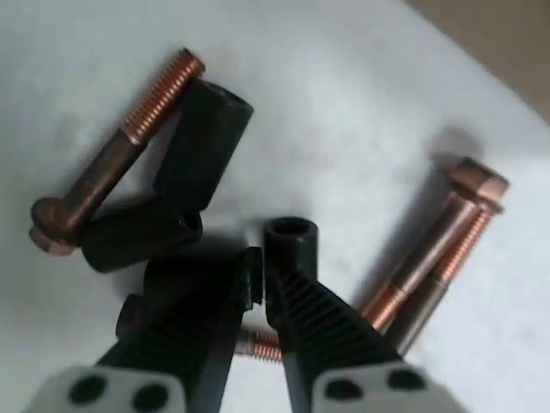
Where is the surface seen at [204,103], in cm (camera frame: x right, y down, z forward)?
(-2.1, -2.7, 10.3)

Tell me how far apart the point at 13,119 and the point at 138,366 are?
0.281 ft

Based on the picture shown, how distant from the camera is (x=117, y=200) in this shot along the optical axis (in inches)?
4.93

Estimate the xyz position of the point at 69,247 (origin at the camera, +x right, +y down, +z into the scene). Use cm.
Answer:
(-6.6, 1.3, 12.1)

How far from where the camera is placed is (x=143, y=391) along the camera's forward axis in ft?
0.23

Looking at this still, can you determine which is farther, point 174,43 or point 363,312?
point 363,312

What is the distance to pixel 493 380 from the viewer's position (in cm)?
14.7

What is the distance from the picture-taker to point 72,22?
0.11 metres

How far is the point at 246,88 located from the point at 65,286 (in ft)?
0.31

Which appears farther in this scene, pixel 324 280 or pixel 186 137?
pixel 324 280

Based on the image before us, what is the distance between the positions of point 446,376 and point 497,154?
8.5 centimetres

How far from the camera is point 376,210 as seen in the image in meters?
0.12

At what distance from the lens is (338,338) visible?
0.301 feet

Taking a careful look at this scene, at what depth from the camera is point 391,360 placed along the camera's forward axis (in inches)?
3.29

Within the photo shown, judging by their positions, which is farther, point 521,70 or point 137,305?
point 137,305

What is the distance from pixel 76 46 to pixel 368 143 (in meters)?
0.09

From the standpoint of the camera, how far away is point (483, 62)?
10.8cm

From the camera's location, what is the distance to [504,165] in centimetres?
11.8

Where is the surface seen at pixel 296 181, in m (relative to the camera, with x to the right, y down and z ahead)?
(0.004, -0.008, 0.121)

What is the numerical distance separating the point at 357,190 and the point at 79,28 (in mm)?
92

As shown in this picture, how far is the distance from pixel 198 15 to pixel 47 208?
71 millimetres
